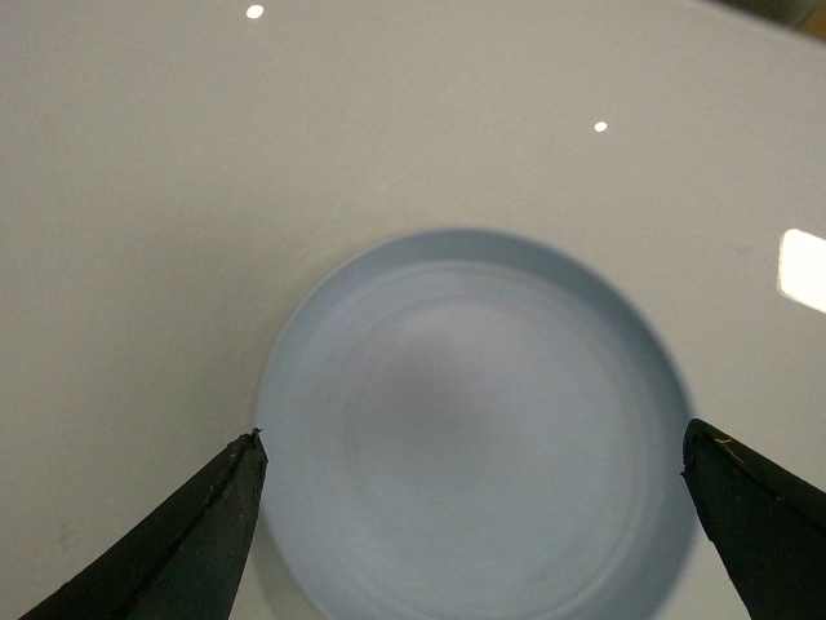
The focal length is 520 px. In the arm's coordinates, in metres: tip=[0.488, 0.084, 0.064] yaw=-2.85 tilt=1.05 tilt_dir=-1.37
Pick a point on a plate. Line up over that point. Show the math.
Plate: at (471, 413)
Where the gripper would land: (374, 524)
Gap right in the image ≈ 0.043 m
Gap up in the image ≈ 0.051 m
Image right, in the arm's axes = (cos(yaw), sin(yaw)) = (cos(-2.85), sin(-2.85)) = (-0.958, -0.287)
Image up, in the arm's axes = (-sin(yaw), cos(yaw)) = (0.287, -0.958)
Move = gap right * image right + gap up * image up = 0.043 * (-0.958, -0.287) + 0.051 * (0.287, -0.958) = (-0.027, -0.061) m
New position = tip + move = (0.488, 0.084) + (-0.027, -0.061) = (0.461, 0.023) m
Distance to move = sqrt((-0.027)^2 + (-0.061)^2) = 0.067 m
Lined up already (within 0.02 m)? 0.067 >= 0.02, so no
